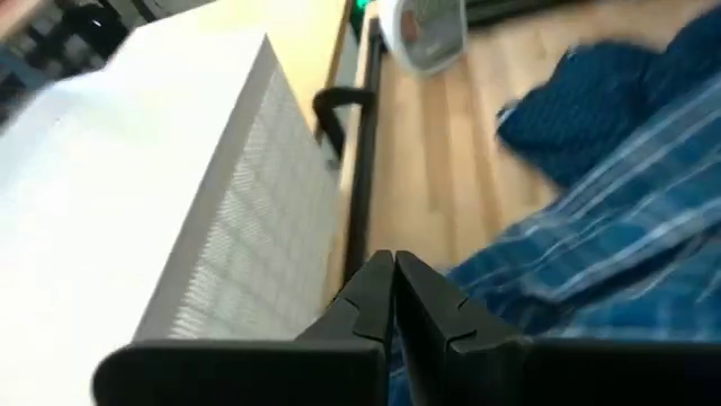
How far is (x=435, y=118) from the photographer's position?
47.2 cm

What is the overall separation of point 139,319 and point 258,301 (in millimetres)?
96

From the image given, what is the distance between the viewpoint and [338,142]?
1.728 feet

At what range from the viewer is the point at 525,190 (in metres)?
0.38

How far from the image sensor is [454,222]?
0.38 m

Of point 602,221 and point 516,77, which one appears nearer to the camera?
point 602,221

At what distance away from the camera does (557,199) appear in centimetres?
32.6

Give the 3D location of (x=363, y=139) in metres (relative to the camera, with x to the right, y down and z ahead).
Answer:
(0.000, -0.089, 0.483)

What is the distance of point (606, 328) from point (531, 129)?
0.24 meters

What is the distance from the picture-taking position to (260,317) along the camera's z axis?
10.26 inches

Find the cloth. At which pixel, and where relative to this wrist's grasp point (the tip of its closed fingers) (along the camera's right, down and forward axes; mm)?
(530,287), offset (114, 41, 160)

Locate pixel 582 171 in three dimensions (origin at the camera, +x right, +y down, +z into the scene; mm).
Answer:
(212, -33, 349)

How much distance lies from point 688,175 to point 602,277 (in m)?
0.12

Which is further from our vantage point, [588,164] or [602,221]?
[588,164]

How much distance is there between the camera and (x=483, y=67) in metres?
0.50

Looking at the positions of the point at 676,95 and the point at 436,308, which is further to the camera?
the point at 676,95

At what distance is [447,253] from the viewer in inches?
14.35

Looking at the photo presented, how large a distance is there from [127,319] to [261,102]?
0.589 ft
